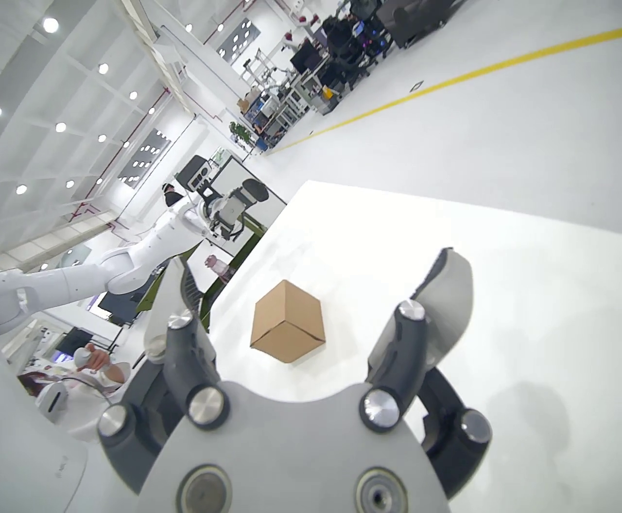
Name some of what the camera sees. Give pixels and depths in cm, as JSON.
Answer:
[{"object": "carton", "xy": [287, 322], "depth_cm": 31.9}]

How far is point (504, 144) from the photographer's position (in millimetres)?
1046

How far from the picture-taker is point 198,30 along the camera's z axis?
5.048m

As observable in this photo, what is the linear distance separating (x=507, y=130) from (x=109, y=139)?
730.3 cm

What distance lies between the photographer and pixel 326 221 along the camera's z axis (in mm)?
551

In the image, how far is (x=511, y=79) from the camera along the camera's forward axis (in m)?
1.247

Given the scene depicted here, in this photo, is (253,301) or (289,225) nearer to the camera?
(253,301)

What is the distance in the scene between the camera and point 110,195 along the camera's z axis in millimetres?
5502

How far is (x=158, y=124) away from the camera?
5731 mm

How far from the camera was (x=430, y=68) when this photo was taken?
2.182 meters

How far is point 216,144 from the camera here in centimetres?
578.6

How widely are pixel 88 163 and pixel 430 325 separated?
7.378 meters

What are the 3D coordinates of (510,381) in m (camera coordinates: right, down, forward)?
(0.158, 0.110, 0.165)

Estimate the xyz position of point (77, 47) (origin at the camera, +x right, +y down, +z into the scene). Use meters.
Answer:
(-3.900, -3.258, 3.449)

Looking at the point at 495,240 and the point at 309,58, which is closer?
the point at 495,240

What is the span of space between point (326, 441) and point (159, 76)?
25.483 feet

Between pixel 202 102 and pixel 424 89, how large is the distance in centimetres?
566.7

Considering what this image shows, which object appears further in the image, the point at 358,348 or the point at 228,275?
the point at 228,275
